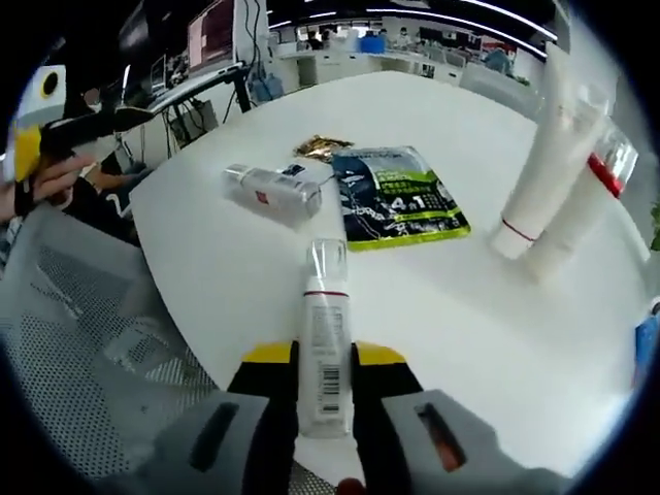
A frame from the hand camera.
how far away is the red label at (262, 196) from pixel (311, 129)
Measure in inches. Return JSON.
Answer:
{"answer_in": 7.7}
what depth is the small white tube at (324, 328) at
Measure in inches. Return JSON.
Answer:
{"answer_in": 4.3}
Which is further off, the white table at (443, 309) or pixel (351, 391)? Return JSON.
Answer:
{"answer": "white table at (443, 309)"}
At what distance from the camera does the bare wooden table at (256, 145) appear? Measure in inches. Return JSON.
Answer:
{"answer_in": null}
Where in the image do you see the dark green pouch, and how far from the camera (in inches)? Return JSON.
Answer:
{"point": [400, 196], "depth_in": 8.0}
